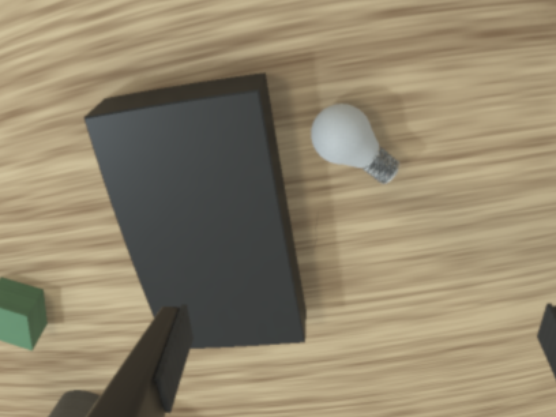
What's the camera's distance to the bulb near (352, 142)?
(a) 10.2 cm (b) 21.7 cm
(b) 21.7 cm
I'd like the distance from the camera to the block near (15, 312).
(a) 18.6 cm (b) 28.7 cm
(b) 28.7 cm
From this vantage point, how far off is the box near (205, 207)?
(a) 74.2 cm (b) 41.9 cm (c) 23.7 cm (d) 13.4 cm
(c) 23.7 cm
